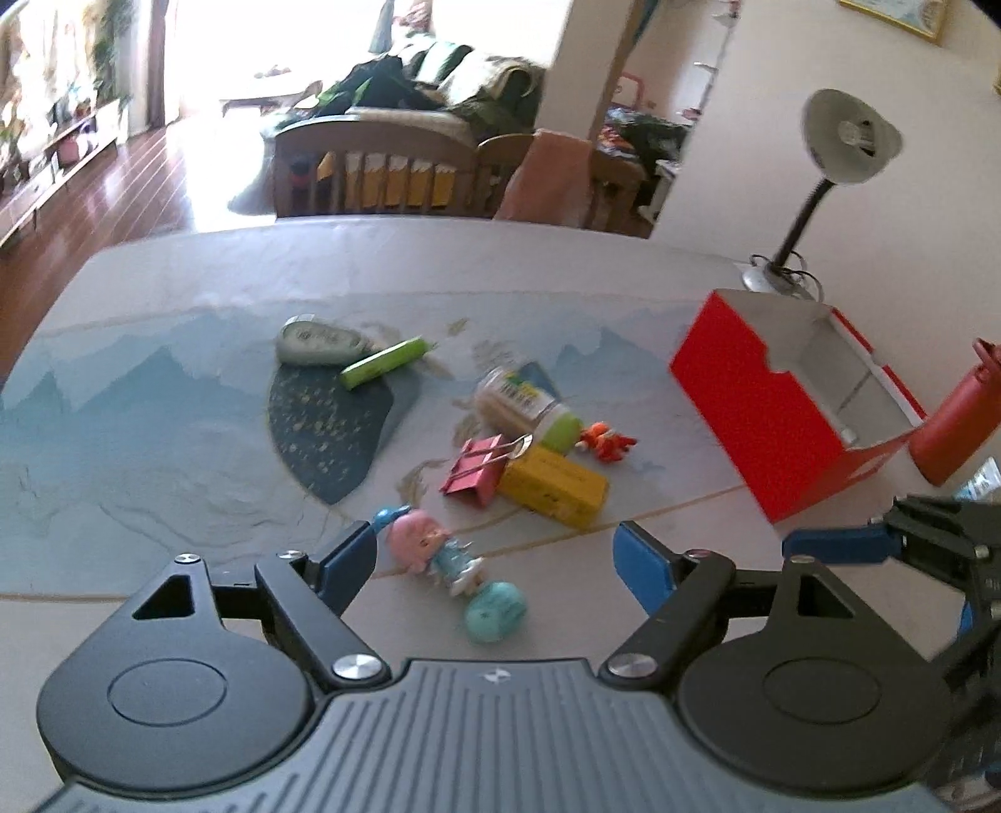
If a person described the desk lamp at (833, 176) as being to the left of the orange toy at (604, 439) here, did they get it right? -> no
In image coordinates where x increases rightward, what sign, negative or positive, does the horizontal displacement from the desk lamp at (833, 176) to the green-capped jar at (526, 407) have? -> negative
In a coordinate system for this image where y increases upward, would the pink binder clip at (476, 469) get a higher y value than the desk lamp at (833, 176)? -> no
